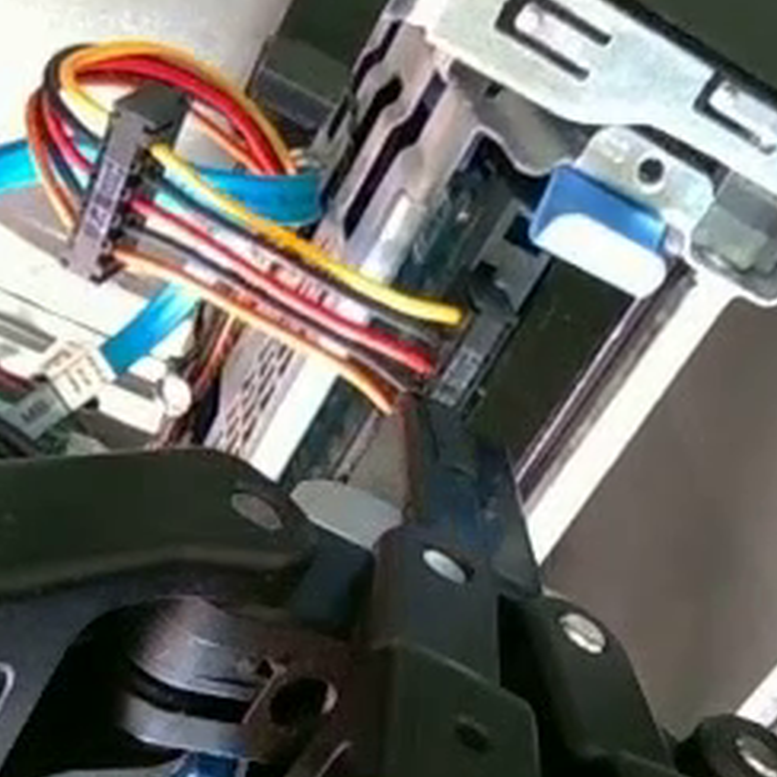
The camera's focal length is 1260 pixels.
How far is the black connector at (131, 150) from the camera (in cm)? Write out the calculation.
Physical size ≈ 2.6 cm
Endpoints: (75, 271), (162, 86)
Size in the image = √((162 − 75)² + (271 − 86)²) = 204 px
Depth = focal length × physical size / size in the image = 1260 × 2.6 / 204 = 16.1 cm
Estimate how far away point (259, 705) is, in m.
0.113
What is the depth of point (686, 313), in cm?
16.5
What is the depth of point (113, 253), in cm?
16.3
